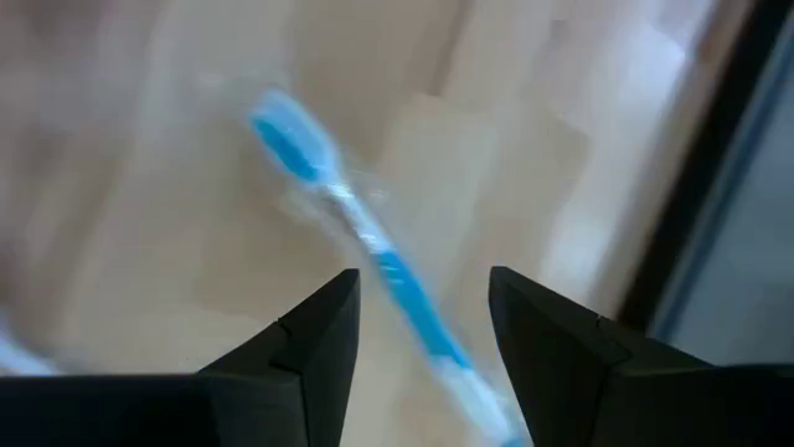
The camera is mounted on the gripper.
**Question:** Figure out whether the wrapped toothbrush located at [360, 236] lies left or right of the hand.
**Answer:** left

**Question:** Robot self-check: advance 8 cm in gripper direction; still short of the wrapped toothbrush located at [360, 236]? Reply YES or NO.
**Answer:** NO

